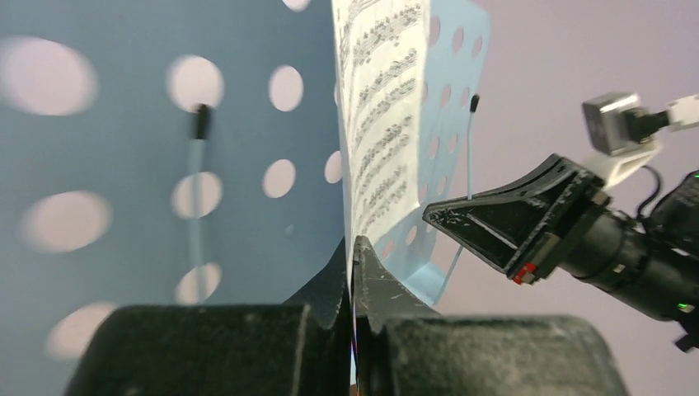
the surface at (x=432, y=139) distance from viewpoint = 31.8 centimetres
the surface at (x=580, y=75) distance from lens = 56.2 centimetres
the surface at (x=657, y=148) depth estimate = 25.5 centimetres
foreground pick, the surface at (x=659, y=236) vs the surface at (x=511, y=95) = the surface at (x=659, y=236)
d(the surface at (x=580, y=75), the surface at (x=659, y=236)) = 38.5 centimetres
